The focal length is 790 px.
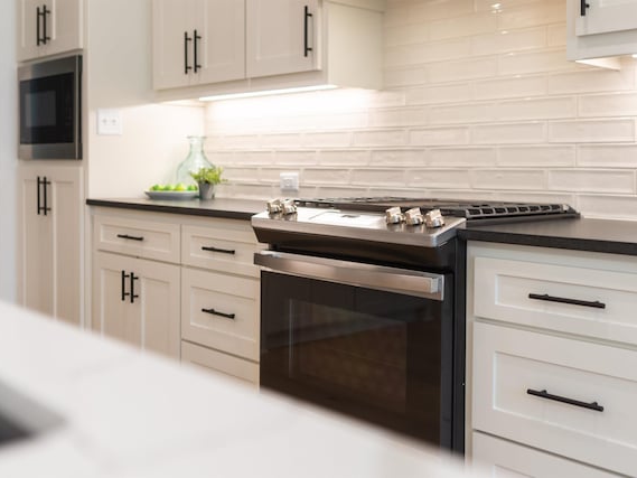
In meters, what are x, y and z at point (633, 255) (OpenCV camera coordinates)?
(0.69, 0.04, 1.72)

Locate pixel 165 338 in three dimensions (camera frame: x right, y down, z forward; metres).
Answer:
(-0.62, 0.40, 3.21)

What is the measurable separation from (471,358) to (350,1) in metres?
1.53

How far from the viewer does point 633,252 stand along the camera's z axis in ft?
5.58

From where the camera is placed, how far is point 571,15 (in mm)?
2136

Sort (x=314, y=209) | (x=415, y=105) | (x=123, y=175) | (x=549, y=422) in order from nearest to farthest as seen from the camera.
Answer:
(x=549, y=422) → (x=314, y=209) → (x=415, y=105) → (x=123, y=175)

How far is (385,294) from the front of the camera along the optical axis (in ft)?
7.04

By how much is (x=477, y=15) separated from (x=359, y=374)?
1.37m

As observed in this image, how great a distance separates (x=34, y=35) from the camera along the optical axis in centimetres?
403

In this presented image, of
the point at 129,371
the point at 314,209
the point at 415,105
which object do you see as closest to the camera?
the point at 129,371

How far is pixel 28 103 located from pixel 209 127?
36.8 inches

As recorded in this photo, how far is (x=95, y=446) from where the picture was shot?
1.67 ft

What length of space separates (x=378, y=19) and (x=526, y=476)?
187 centimetres

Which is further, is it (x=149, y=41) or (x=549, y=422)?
(x=149, y=41)

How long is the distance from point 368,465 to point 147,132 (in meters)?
3.61

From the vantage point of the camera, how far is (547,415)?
1900mm

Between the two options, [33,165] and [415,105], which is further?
[33,165]

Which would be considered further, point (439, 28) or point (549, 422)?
point (439, 28)

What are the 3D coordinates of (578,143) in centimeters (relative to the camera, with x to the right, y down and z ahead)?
(83, -30, 249)

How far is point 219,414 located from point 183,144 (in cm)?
361

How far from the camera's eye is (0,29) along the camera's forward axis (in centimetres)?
411

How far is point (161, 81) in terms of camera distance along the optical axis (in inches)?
149

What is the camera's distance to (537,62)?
260 cm
